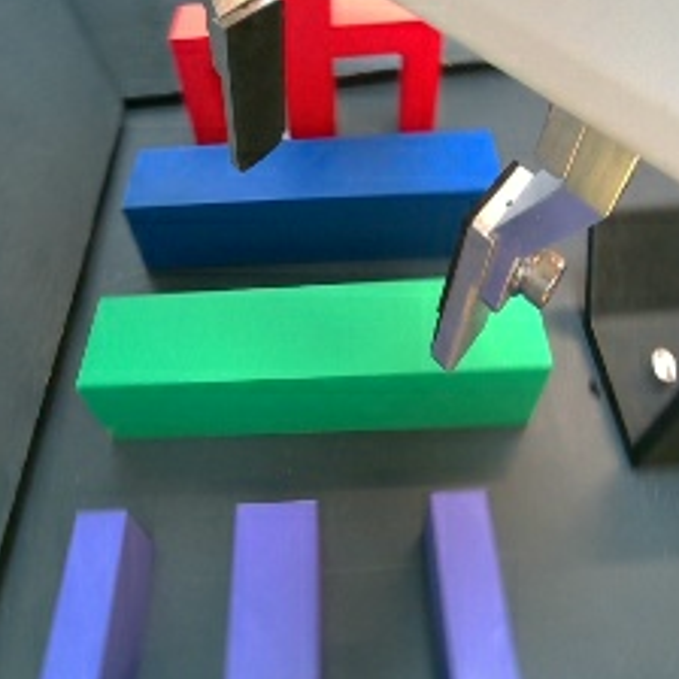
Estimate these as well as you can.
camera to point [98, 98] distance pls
Roughly 31.9 centimetres from the viewpoint.

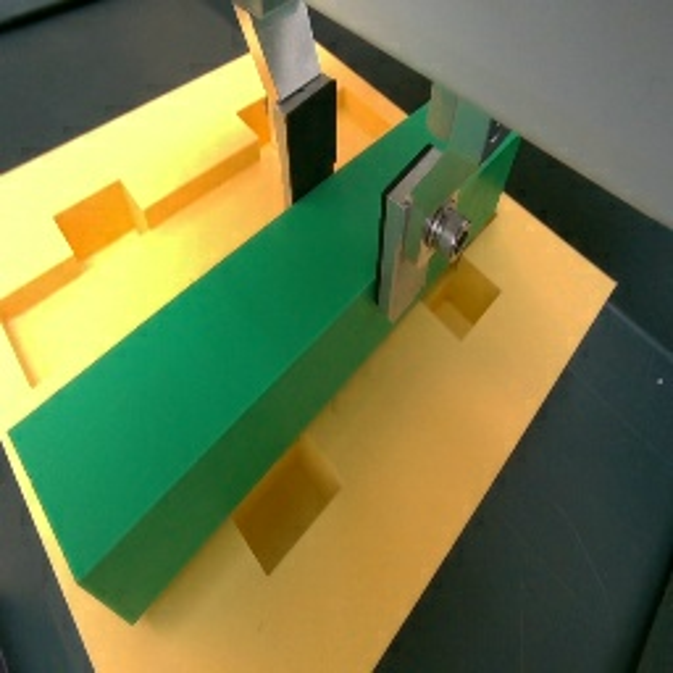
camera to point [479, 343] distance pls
Roughly 17.2 centimetres from the viewpoint.

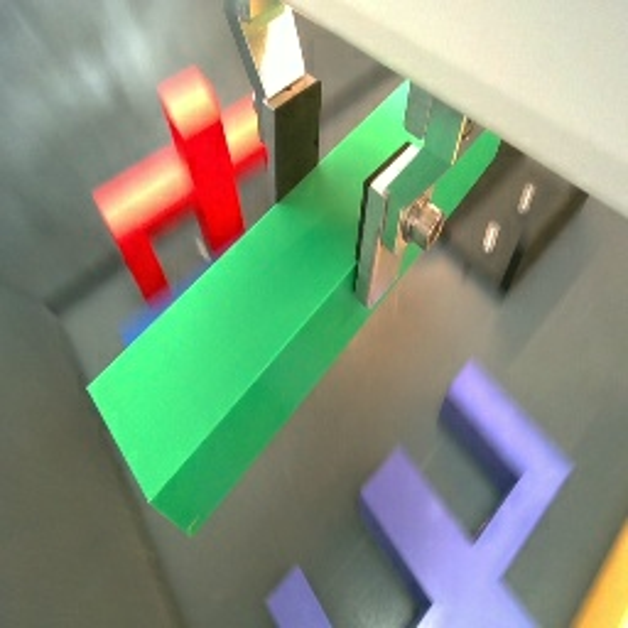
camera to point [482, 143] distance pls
Roughly 19.0 centimetres from the viewpoint.

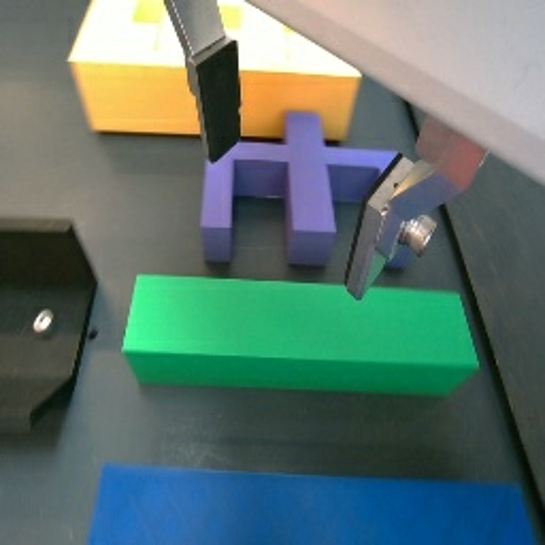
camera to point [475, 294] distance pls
Roughly 24.3 centimetres from the viewpoint.

